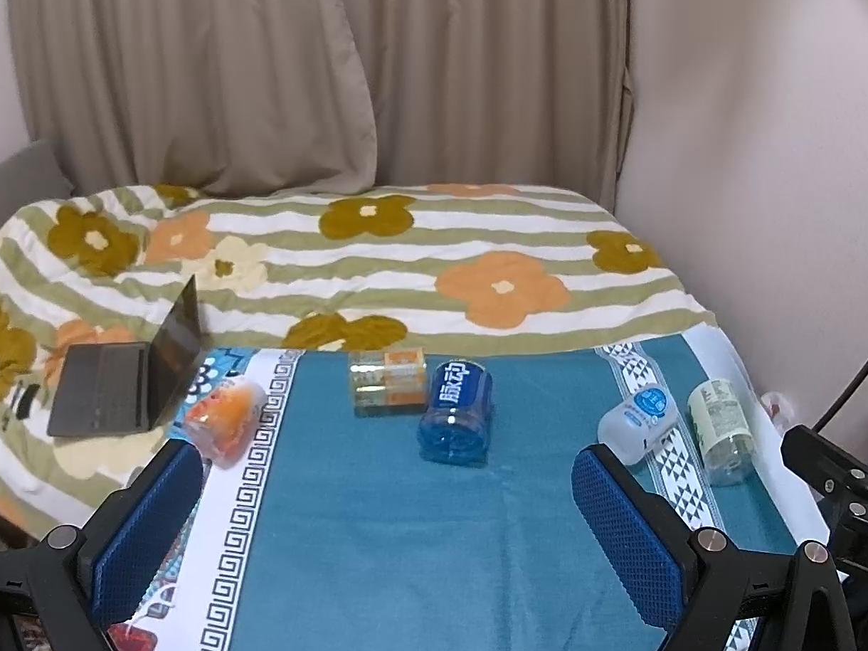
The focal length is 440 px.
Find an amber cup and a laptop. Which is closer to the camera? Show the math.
Amber cup: at (388, 381), depth ≈ 43.8 cm
Laptop: at (130, 373), depth ≈ 78.5 cm
Depths: 43.8 < 78.5
Answer: amber cup
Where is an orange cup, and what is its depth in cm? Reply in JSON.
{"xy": [225, 417], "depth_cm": 40.1}
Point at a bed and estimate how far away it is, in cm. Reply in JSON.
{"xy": [464, 267], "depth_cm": 100.4}
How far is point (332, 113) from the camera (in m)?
1.251
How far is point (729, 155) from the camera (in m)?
0.793
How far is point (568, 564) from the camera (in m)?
0.313
